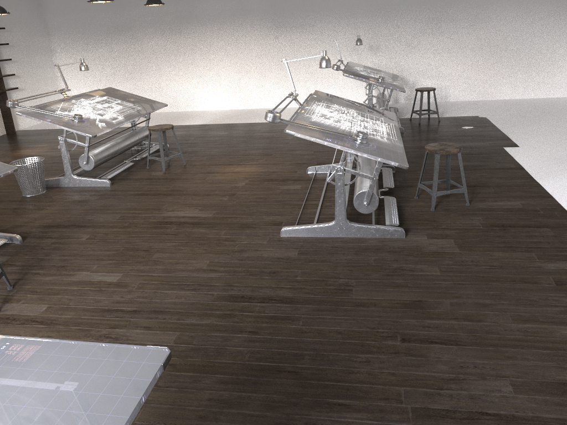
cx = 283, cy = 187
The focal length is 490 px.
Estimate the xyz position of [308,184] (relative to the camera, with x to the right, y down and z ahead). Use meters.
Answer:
(0.26, -0.02, 5.19)

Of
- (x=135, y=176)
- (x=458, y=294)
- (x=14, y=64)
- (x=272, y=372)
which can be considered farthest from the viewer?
(x=14, y=64)

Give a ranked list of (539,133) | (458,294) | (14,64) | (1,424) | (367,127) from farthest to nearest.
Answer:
(14,64)
(539,133)
(367,127)
(458,294)
(1,424)

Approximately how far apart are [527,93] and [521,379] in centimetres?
821

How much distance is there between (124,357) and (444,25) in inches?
359

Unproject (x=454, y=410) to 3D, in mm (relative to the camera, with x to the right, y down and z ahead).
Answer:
(739, 966, 2114)

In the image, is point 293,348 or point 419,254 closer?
point 293,348

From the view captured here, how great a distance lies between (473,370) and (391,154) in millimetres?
1717

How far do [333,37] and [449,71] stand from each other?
2.30m

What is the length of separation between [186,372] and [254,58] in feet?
26.9

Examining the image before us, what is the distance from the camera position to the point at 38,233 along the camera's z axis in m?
4.36

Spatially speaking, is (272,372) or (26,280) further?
(26,280)

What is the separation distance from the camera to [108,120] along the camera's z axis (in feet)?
19.1

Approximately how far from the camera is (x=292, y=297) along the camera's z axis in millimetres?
3068

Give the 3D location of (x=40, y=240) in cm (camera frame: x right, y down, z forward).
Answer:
(-208, 46, 420)

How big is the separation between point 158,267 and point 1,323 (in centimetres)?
103

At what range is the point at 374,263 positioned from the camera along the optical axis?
343cm

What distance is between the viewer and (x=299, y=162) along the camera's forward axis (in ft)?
19.7

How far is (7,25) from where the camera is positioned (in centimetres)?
929

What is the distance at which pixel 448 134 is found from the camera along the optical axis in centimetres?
690

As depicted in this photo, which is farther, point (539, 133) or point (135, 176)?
point (539, 133)

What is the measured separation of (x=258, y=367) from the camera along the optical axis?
246 cm

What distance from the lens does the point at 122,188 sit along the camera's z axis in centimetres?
548
